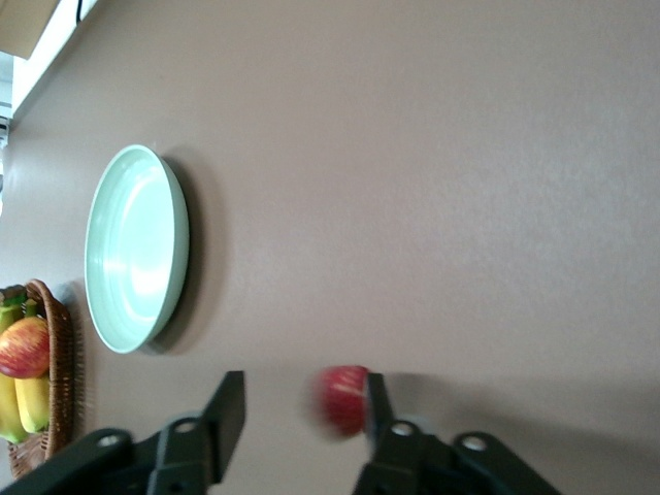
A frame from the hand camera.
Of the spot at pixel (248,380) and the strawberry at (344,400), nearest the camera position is the strawberry at (344,400).
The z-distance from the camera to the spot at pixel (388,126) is 234 mm.
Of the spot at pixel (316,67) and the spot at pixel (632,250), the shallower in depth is the spot at pixel (632,250).
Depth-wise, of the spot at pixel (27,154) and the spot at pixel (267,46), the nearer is the spot at pixel (267,46).
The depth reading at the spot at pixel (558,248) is 172 mm.
